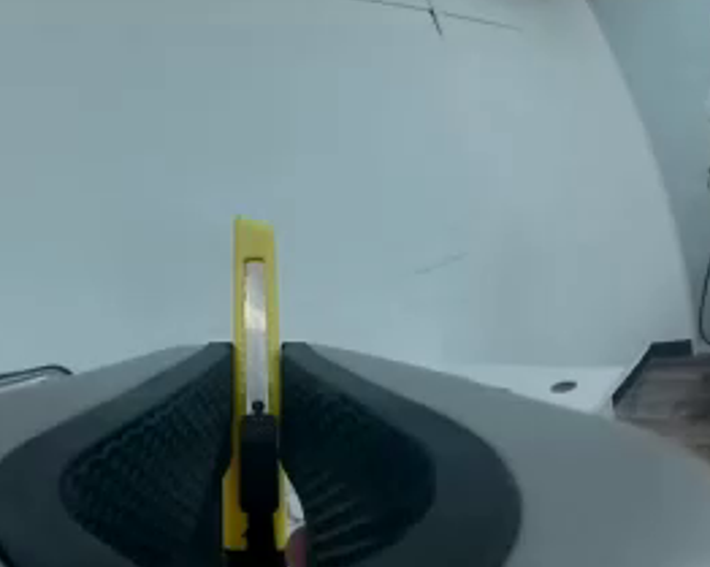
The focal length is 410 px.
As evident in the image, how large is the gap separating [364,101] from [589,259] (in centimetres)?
145.0

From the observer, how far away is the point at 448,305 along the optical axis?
144.3 centimetres

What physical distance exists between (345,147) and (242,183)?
38.5 cm

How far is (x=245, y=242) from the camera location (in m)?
0.117

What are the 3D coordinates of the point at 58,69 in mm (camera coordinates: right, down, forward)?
(-754, -510, 755)

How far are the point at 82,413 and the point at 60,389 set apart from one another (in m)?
0.012

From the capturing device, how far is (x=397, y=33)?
1.470m

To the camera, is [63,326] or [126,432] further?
[63,326]

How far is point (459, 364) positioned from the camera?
1402 mm

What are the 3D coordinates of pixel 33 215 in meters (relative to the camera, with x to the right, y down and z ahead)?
(-0.719, -0.110, 0.739)

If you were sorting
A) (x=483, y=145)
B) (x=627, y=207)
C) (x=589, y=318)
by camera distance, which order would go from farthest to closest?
1. (x=627, y=207)
2. (x=589, y=318)
3. (x=483, y=145)

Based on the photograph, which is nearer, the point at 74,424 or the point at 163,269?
the point at 74,424

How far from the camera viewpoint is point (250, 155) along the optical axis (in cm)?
106.9

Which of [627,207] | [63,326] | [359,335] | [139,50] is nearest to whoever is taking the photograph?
[63,326]

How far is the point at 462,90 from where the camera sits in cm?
164.3

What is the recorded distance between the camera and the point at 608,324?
2.089 m

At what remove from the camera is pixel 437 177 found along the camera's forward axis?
4.862 feet

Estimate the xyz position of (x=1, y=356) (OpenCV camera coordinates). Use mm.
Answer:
(-732, 215, 703)

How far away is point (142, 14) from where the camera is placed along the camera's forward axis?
0.883 metres

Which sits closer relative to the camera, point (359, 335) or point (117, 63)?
point (117, 63)

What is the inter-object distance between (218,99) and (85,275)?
1.988ft

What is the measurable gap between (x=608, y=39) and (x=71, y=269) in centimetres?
300.2

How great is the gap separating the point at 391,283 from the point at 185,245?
642mm
